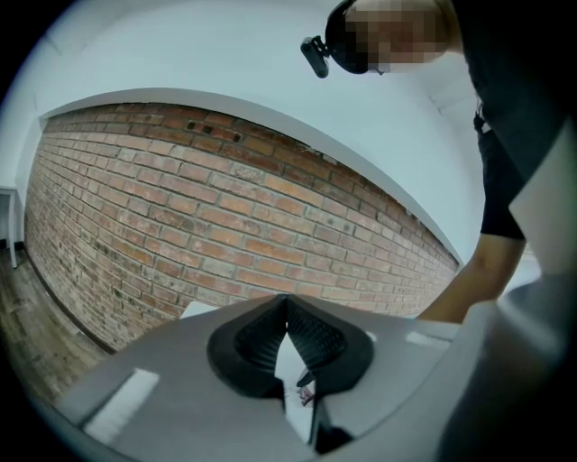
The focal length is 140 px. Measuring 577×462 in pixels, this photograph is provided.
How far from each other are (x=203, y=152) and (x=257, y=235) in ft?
0.929

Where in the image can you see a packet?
[306,389]

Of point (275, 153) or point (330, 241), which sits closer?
point (275, 153)

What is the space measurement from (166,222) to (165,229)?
2.1cm

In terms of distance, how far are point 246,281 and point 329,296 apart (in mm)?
303

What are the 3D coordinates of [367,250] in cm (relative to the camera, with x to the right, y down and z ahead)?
(31.7, 7.8, 49.1)

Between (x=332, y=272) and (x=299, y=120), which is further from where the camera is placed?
(x=332, y=272)

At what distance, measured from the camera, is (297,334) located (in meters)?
0.091

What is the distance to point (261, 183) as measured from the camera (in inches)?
14.35

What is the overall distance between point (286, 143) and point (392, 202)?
513mm

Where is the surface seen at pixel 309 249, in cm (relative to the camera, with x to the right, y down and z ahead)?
(7.1, 5.9, 42.1)

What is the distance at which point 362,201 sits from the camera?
463mm

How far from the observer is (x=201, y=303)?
13.61 inches

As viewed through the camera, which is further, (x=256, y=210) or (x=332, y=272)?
(x=332, y=272)

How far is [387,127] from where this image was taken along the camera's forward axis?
35.6cm

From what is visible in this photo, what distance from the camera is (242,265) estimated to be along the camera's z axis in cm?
37.0

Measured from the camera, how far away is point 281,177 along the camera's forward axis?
1.239 feet

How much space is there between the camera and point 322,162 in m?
0.406
